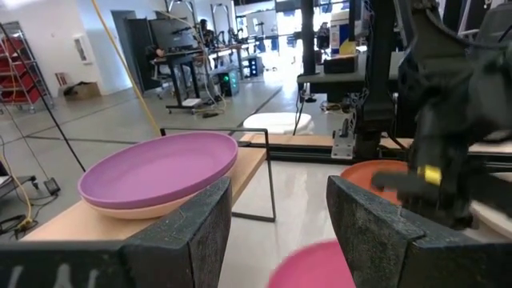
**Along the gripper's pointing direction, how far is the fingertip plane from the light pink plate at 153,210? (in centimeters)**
12cm more.

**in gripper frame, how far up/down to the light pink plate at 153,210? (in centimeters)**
Go 9cm down.

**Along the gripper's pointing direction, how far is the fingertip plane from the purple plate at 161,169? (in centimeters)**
23cm more.

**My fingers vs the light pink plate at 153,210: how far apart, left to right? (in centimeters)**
Estimate: 12cm to the left.

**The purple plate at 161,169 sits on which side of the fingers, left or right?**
Going by the photo, left.

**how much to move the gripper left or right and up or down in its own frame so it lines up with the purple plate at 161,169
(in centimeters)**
You'd move 15cm to the left and 10cm down.

